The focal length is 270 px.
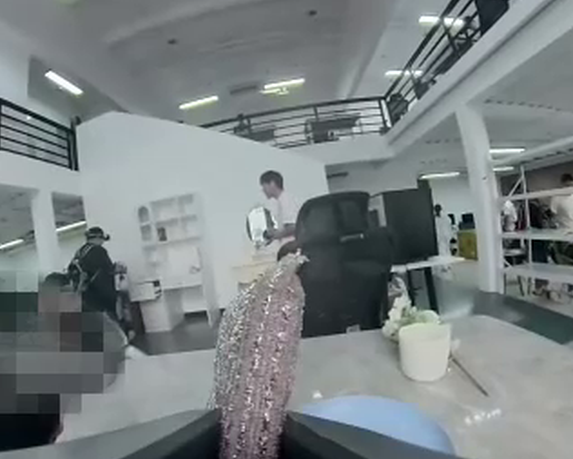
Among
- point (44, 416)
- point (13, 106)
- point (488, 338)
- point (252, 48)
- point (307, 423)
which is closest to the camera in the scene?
point (307, 423)

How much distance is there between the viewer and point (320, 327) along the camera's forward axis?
1.077 metres

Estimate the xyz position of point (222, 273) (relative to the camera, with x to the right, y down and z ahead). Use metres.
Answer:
(-0.945, 0.631, 3.940)

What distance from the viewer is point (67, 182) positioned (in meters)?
3.716

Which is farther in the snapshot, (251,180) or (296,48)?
(296,48)

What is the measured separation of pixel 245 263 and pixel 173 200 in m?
1.486

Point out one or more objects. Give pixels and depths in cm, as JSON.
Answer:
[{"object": "glittery pinkish scrubber", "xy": [254, 405], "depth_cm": 7.8}, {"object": "blue disc", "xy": [372, 419], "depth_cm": 36.2}]

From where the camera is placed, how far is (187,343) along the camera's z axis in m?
2.953

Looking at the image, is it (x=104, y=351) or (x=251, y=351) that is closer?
(x=251, y=351)

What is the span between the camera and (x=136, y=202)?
13.017 ft

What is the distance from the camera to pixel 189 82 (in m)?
5.027

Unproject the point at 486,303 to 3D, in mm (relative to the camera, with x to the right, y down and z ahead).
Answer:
(2247, 733, 2697)

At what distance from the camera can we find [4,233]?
358.6cm

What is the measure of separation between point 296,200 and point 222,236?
1201mm

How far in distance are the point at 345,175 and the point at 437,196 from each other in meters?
1.801

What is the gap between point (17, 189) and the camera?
2.841 metres

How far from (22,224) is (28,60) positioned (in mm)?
2832

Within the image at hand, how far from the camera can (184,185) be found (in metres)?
4.003
